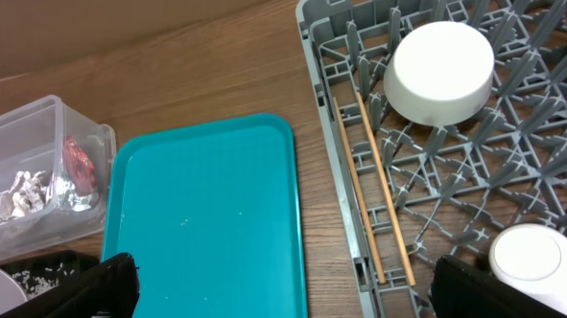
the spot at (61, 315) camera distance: 64 millimetres.
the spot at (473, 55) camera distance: 320 millimetres.
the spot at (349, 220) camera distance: 294 millimetres.
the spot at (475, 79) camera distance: 313 millimetres.
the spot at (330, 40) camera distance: 461 millimetres.
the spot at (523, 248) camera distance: 244 millimetres.
